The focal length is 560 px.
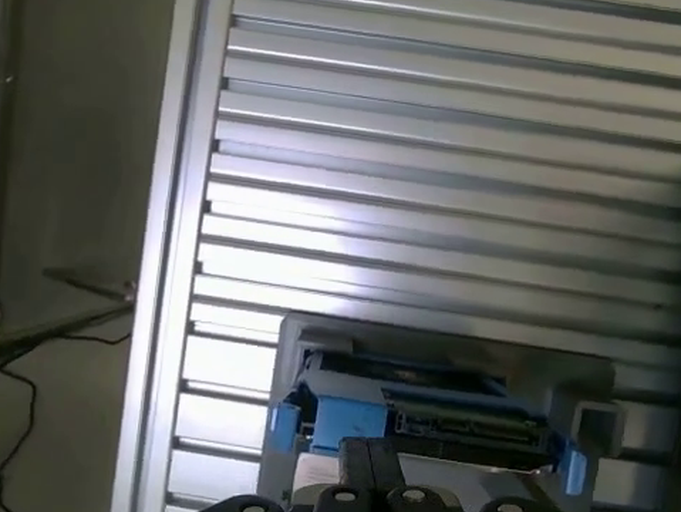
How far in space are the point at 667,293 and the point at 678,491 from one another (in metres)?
0.12

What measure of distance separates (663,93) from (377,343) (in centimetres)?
23.8

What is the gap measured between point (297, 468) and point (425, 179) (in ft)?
0.66

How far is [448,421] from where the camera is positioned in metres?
0.21

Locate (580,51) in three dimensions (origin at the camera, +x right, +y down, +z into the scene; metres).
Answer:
(0.150, -0.127, 0.358)

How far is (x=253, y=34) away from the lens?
365mm

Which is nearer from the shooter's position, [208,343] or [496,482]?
[496,482]

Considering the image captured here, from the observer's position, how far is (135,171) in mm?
1173

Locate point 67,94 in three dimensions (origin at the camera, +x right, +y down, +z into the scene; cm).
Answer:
(-57.8, -34.1, 117.8)

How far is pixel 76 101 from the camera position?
1177 mm

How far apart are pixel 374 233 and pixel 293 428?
0.600 ft

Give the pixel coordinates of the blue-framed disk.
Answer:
[440, 424]

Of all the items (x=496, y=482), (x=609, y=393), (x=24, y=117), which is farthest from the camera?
(x=24, y=117)

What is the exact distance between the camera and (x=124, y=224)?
117.5 centimetres

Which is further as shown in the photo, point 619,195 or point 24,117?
point 24,117

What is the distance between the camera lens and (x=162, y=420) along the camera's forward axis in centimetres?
36.7

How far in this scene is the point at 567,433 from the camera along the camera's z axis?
325 millimetres

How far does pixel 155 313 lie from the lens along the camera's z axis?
1.207 ft
